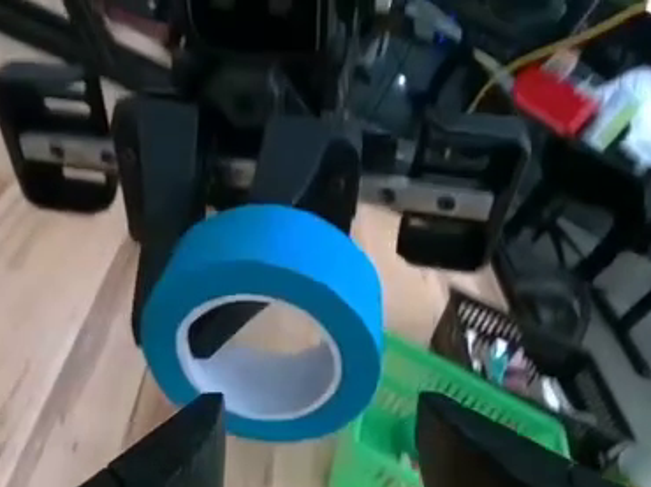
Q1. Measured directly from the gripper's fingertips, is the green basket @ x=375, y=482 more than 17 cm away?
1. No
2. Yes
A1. 2

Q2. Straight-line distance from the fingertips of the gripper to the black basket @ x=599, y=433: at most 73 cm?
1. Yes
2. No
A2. 1

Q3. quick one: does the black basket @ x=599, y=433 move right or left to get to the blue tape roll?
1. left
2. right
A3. 1

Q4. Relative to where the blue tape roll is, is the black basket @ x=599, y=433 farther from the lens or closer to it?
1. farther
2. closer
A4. 1

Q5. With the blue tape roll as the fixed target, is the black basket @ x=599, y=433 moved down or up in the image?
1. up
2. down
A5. 1

